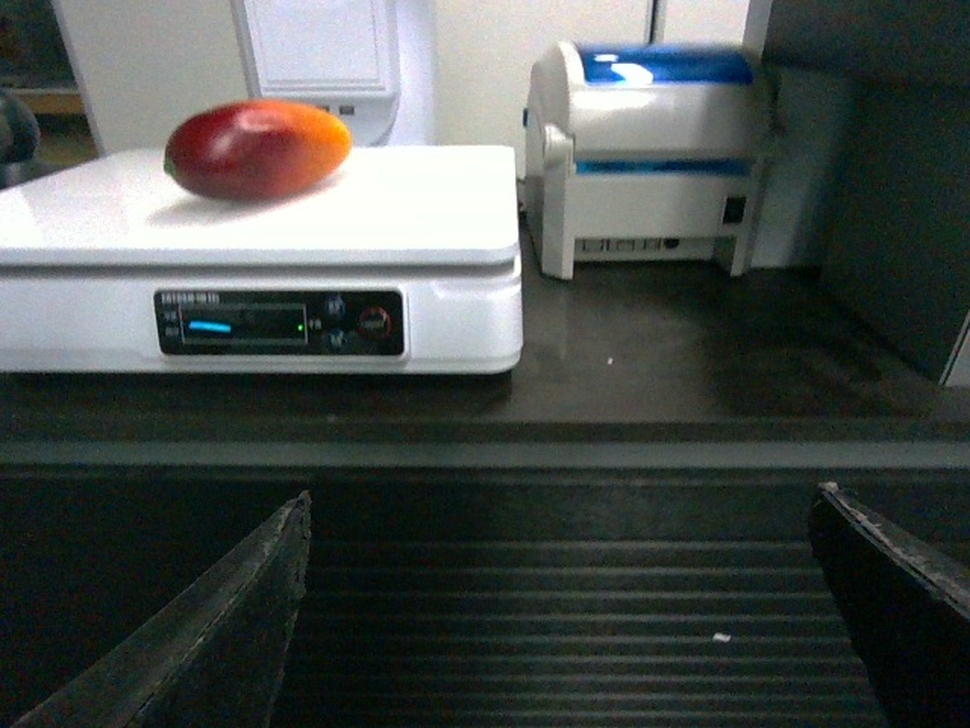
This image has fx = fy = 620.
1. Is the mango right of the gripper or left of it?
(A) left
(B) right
A
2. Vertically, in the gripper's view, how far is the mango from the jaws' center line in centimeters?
Up by 0.7 cm
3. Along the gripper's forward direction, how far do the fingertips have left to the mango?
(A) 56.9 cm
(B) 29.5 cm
B
